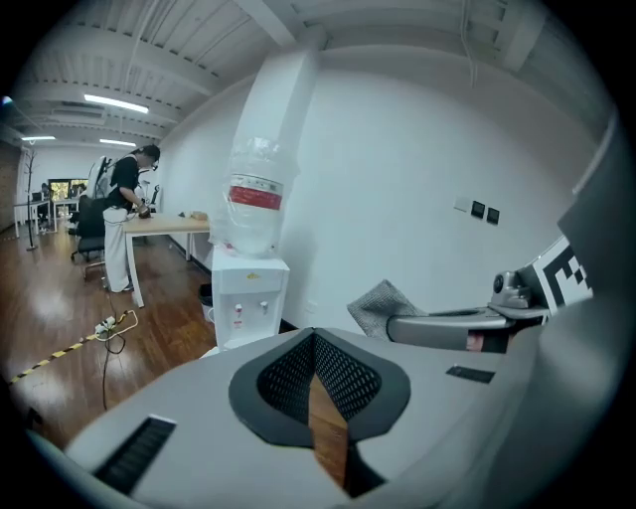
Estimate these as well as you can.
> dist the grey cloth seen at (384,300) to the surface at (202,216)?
Somewhere around 2032 millimetres.
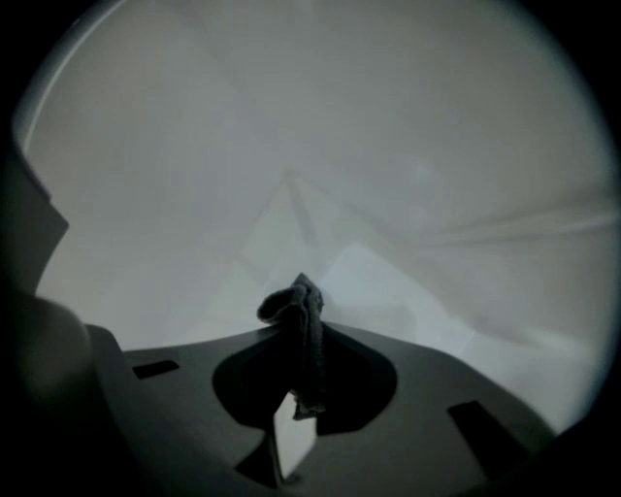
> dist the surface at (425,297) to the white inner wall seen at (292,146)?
Somewhere around 209 millimetres.
